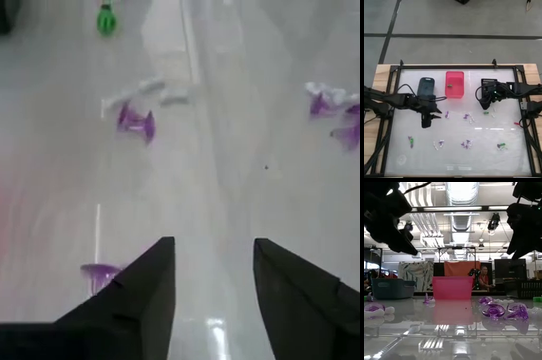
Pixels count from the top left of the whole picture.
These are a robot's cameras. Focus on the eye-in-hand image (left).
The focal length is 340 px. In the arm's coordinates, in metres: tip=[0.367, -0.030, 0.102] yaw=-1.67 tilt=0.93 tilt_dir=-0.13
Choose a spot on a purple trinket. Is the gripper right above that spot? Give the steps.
Purple trinket: pixel (98, 277)
Spot straight below the gripper: (194, 327)
Error right in the image ≈ -0.059 m
Error up in the image ≈ 0.028 m
Image right, in the arm's axes = (cos(yaw), sin(yaw)) = (cos(-1.67), sin(-1.67)) = (-0.099, -0.995)
Image up, in the arm's axes = (-sin(yaw), cos(yaw)) = (0.995, -0.099)
Move = error right × image right + error up × image up = -0.059 × (-0.099, -0.995) + 0.028 × (0.995, -0.099) = (0.034, 0.056) m
Goal = tip + move = (0.367, -0.030) + (0.034, 0.056) = (0.401, 0.026) m
Distance to move = √(0.034² + 0.056²) = 0.066 m
Lined up (within 0.02 m)? 0.066 ≥ 0.02, so no
